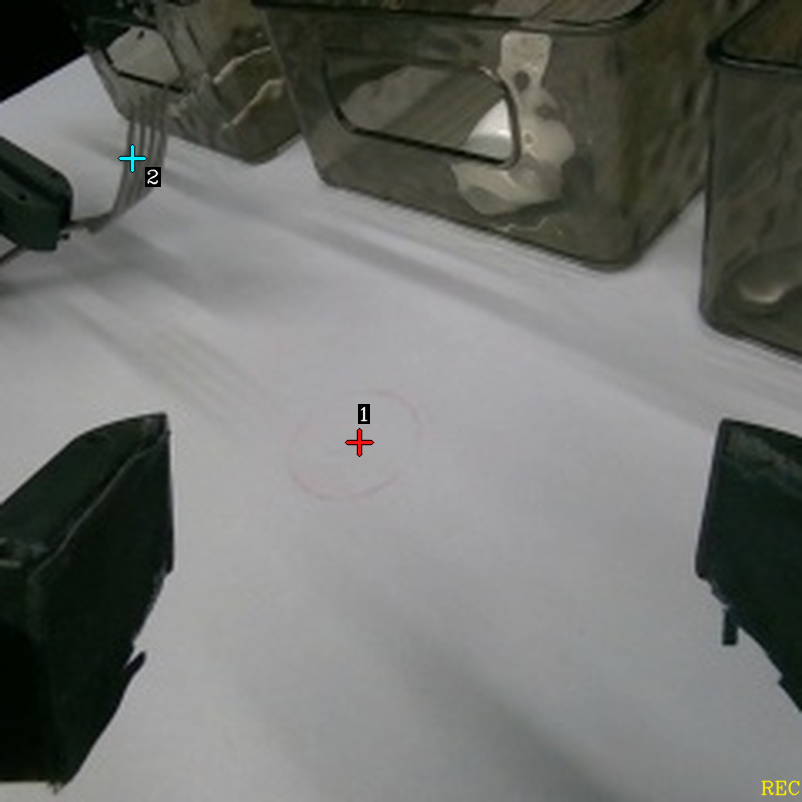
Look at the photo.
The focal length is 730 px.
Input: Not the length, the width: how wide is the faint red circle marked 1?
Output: Roughly 3.7 centimetres
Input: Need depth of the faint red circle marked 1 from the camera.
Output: Roughly 20.8 centimetres
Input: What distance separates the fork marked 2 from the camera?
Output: Roughly 37.9 centimetres
